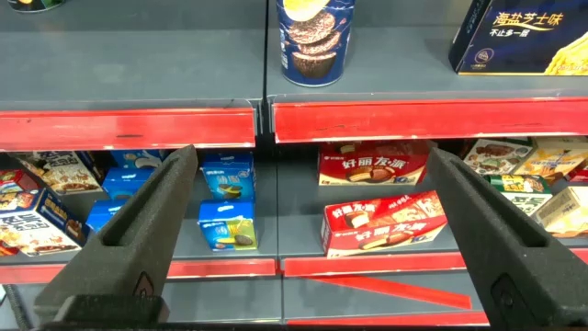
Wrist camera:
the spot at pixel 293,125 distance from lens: 313 millimeters
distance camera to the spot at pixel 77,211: 662 millimeters
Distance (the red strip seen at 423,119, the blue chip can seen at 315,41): 136 millimeters
